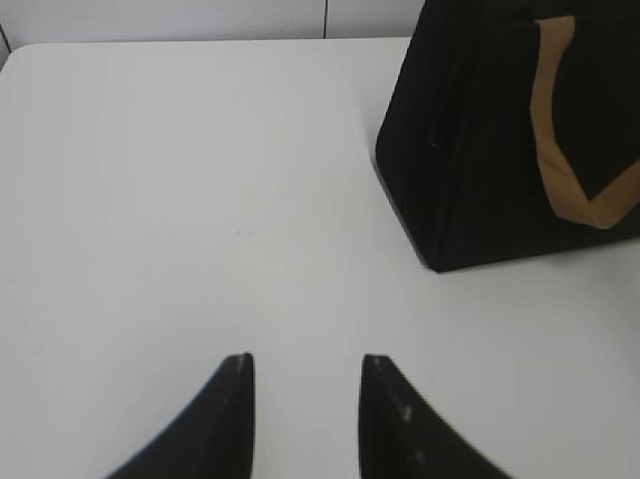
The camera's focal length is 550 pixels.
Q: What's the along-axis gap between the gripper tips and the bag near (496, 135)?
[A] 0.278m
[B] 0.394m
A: A
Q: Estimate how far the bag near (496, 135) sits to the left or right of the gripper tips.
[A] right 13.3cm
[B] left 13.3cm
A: A
